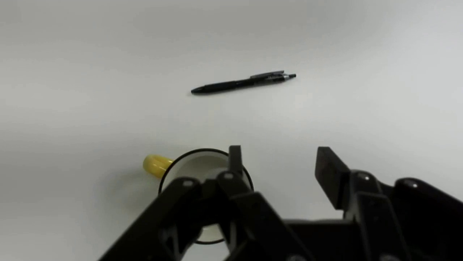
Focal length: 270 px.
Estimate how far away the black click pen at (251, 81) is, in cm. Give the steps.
True span ≈ 14.0 cm
Edges: (191, 91), (295, 74)
Apparent span = √((295 − 191)² + (91 − 74)²) = 105 px
Depth = focal length × true span ÷ apparent span = 270 × 14.0 ÷ 105 = 36.0 cm
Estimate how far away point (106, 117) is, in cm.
34.6
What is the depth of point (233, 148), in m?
0.160
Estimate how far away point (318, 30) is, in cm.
35.7
